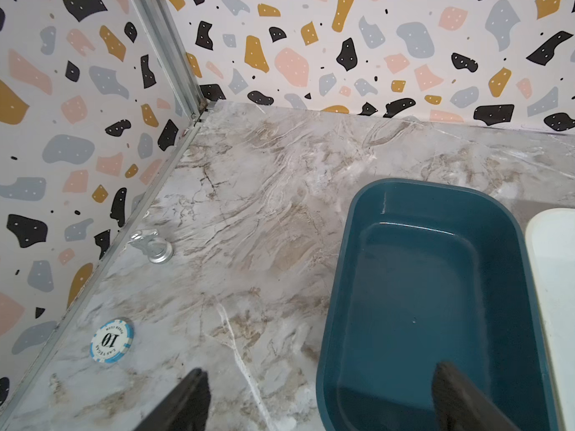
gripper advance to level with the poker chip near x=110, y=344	142 mm.
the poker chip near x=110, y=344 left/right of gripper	Left.
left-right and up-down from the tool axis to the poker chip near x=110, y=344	211 mm left, then 147 mm down.
